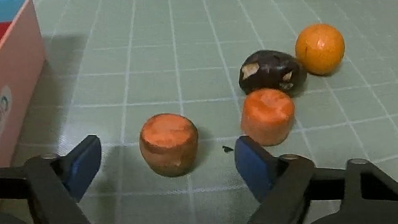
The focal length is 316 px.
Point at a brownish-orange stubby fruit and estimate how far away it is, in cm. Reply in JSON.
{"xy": [168, 150], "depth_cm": 14.4}
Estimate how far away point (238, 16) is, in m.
0.29
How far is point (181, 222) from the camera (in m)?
0.14
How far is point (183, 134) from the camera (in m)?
0.15
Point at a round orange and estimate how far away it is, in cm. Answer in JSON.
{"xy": [320, 49], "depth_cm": 20.0}
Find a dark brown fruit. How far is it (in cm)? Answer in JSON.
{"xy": [272, 70], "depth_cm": 17.8}
